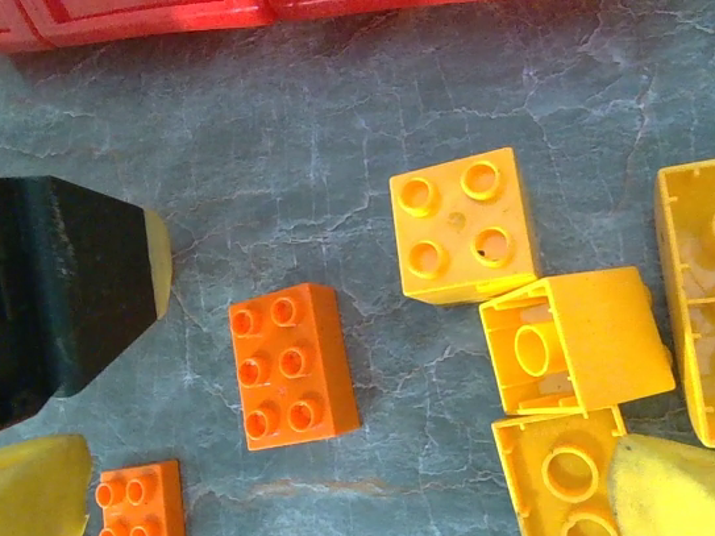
The surface at <456, 67> or the surface at <285, 46>: which one is farther away from the camera? Answer: the surface at <285, 46>
Which of the surface at <253, 58> and the surface at <612, 23> is at the greater distance from the camera? Answer: the surface at <253, 58>
I need to know which of the surface at <481, 211> and the surface at <399, 503> is farther from the camera. Answer: the surface at <399, 503>
please estimate depth for the surface at <215, 121>
Roughly is fine. Answer: about 214 millimeters
Between the surface at <285, 46> and the surface at <481, 211>, how far is it? Roughly is fine. Answer: about 125 millimeters
Could you work out the distance between the surface at <399, 503> and the surface at <612, 23>? Roughly is fine. Answer: about 160 millimeters
